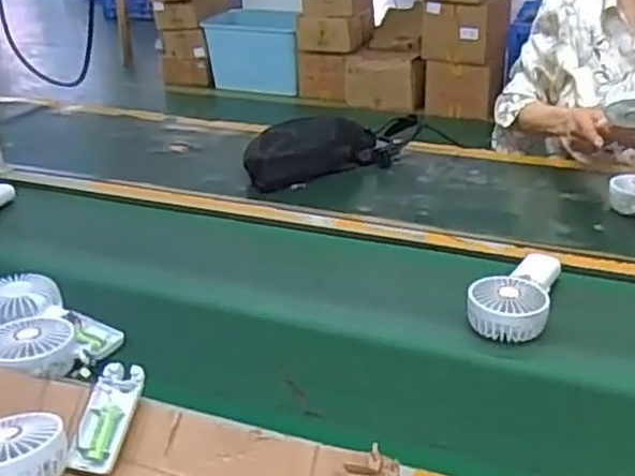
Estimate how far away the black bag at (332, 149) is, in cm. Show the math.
Endpoints: (243, 163), (422, 125)
Actual span: about 33.2 cm
Span in the image = sqrt((422 - 243)^2 + (163 - 125)^2) = 183 px
Focal length: about 710 px
Depth = focal length * actual span / span in the image = 710 * 33.2 / 183 = 128.8 cm
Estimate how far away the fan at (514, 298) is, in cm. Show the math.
Endpoints: (466, 299), (551, 299)
Actual span: about 9.9 cm
Span in the image = 551 - 466 = 85 px
Depth = focal length * actual span / span in the image = 710 * 9.9 / 85 = 82.7 cm
